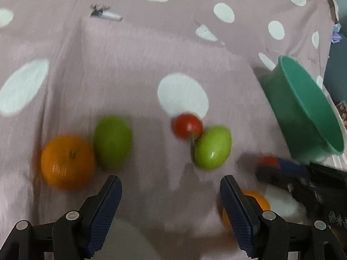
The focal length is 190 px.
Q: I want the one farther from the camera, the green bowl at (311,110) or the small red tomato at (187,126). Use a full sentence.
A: Of the green bowl at (311,110) and the small red tomato at (187,126), the camera is farther from the green bowl.
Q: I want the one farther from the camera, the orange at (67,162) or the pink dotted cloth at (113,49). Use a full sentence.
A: Of the orange at (67,162) and the pink dotted cloth at (113,49), the camera is farther from the pink dotted cloth.
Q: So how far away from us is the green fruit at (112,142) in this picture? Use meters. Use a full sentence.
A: In camera coordinates, the green fruit at (112,142) has a depth of 0.141 m.
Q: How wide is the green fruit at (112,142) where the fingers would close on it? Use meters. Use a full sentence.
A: The true width of the green fruit at (112,142) is 0.033 m.
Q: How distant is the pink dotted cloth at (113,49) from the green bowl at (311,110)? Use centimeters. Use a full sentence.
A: The straight-line distance between the green bowl at (311,110) and the pink dotted cloth at (113,49) is 41.6 cm.
